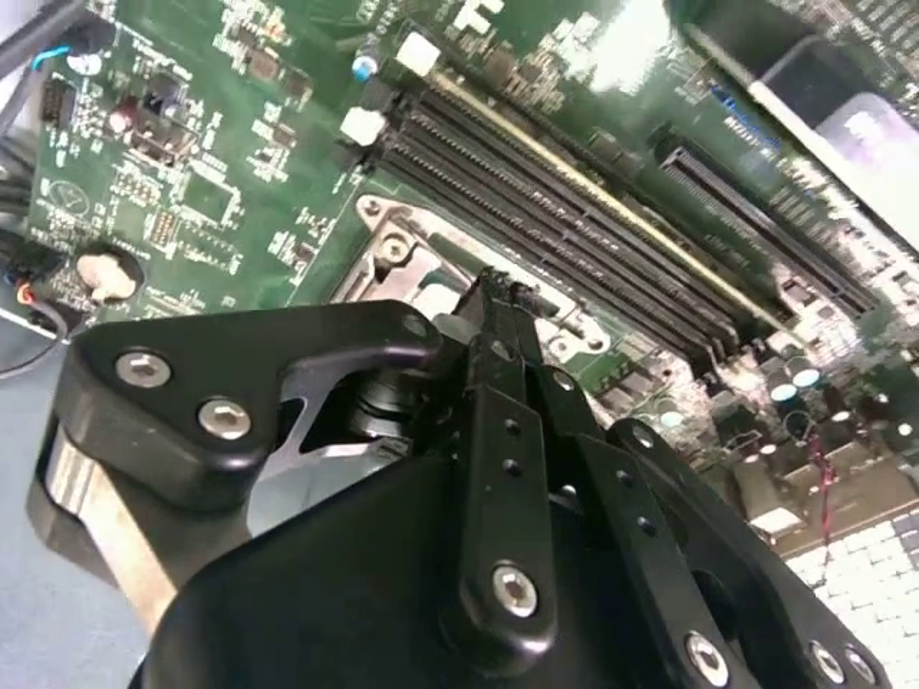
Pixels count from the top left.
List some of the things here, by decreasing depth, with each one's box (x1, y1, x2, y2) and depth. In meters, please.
1. black cable: [0, 300, 69, 382], 0.211 m
2. green circuit board: [29, 0, 919, 320], 0.184 m

